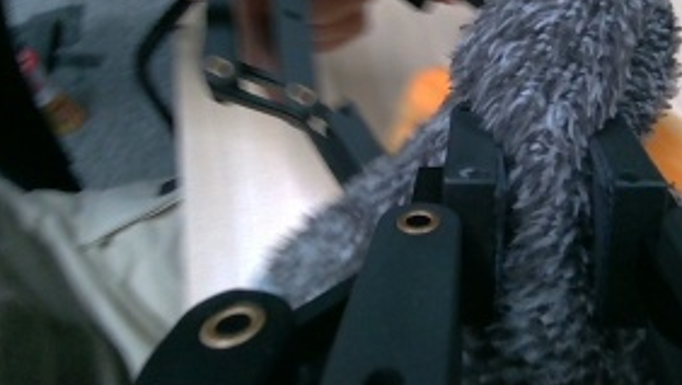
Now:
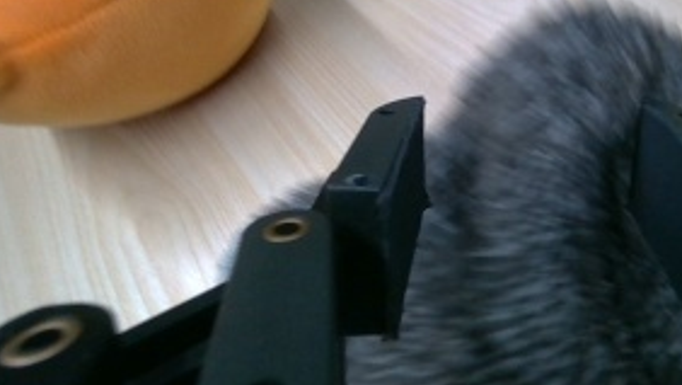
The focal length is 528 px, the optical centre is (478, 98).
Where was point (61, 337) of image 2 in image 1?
on the gripper
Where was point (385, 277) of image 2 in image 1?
on the gripper
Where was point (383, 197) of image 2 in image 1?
on the gripper
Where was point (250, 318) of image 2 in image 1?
on the gripper
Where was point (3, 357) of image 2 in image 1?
on the gripper
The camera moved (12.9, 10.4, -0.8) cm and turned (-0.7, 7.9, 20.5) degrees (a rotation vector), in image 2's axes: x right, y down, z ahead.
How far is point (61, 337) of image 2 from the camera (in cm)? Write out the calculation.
In image 1: it moves with the camera, so can't triangulate
Depth ≈ 5.3 cm
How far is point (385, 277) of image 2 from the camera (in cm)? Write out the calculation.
In image 1: it moves with the camera, so can't triangulate
Depth ≈ 7.2 cm
